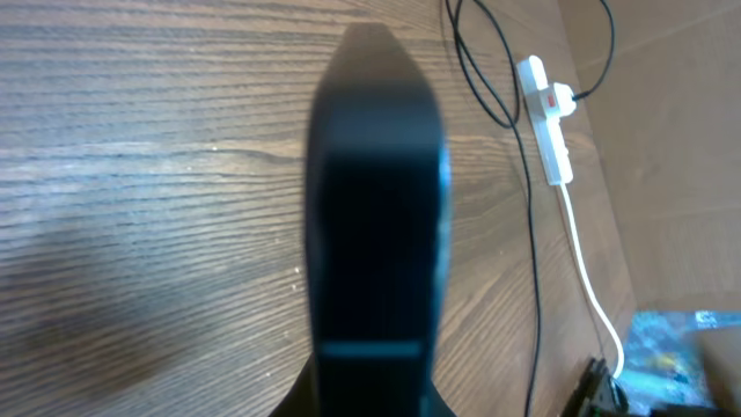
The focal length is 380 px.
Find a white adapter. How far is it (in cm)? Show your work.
Position in the image: (549, 99)
Opposite edges: (538, 57), (572, 179)
Size in the image = sqrt((572 - 538)^2 + (179 - 57)^2) = 127 px
Physical size ≈ 20.3 cm
Distance = focal length * physical size / size in the image = 380 * 20.3 / 127 = 60.7 cm
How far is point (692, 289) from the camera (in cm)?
79.9
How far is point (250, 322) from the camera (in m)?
0.209
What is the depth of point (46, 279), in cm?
15.1
